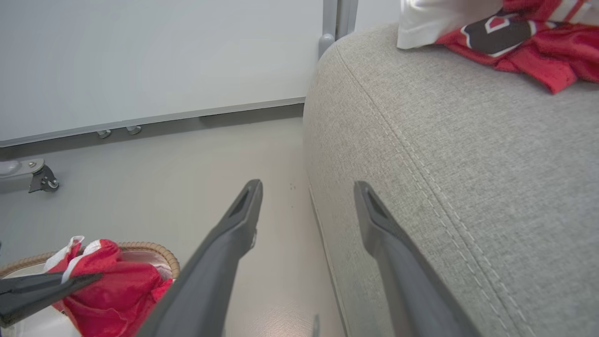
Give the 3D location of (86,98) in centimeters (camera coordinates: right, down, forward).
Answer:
(-55.2, -22.4, 56.1)

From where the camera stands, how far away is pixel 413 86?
0.620ft

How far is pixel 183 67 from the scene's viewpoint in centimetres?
54.7

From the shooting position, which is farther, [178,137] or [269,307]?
[178,137]

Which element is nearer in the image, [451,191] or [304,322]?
[451,191]

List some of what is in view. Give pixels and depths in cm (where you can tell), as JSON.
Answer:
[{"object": "caster", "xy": [42, 179]}, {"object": "basket", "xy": [154, 250], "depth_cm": 30.8}, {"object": "clothing", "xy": [117, 290], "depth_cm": 26.6}]

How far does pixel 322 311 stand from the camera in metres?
0.40

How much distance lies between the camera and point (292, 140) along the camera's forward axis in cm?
68.0

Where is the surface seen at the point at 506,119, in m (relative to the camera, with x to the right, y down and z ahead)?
(0.136, -0.044, 0.146)

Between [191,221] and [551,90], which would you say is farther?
[191,221]

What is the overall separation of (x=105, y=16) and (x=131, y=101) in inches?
7.81

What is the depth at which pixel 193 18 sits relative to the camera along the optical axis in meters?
0.48

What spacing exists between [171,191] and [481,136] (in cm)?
61.7

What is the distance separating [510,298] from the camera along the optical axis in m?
0.10

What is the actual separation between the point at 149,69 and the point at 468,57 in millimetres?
640

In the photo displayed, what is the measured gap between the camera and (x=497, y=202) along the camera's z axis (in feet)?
0.40

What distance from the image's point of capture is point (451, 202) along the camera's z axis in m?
0.13

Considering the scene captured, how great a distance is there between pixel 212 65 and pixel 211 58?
0.054 ft
